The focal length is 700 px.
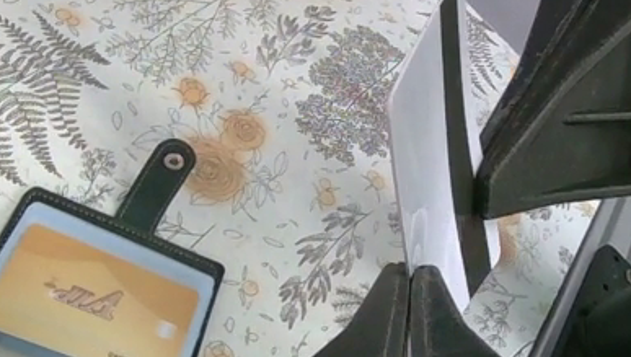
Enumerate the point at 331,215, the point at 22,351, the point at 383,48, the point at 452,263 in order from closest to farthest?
the point at 452,263
the point at 22,351
the point at 331,215
the point at 383,48

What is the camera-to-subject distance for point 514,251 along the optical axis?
517 mm

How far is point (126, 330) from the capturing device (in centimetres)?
34.0

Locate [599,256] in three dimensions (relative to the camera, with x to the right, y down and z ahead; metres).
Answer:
(0.236, 0.065, 0.553)

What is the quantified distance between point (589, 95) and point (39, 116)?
0.300 metres

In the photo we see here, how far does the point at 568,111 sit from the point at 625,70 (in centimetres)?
2.8

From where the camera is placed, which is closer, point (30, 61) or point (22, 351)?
point (22, 351)

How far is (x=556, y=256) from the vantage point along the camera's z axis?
53.8 centimetres

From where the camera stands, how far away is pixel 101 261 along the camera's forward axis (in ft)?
1.155

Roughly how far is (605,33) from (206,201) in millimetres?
275

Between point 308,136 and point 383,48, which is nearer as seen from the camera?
point 308,136

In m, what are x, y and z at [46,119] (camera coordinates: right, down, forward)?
(-0.139, -0.031, 0.393)

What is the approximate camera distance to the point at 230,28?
1.635ft

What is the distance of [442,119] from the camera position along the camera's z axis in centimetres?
15.6

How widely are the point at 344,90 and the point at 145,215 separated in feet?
0.636

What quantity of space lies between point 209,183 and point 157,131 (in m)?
0.042

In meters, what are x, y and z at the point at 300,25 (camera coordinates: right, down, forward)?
(-0.009, -0.115, 0.538)

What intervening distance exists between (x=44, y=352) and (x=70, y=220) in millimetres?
70

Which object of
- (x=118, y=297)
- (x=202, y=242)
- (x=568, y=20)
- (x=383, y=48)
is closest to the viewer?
(x=568, y=20)

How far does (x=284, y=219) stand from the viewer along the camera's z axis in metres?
0.432

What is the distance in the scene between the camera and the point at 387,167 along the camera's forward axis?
0.500m

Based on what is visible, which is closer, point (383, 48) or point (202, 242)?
point (202, 242)

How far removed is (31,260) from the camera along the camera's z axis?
0.337m
